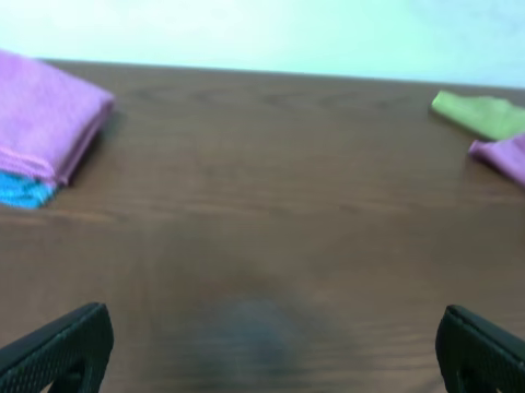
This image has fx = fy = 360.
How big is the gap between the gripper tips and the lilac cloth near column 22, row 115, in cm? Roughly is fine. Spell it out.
Thirty-seven centimetres.
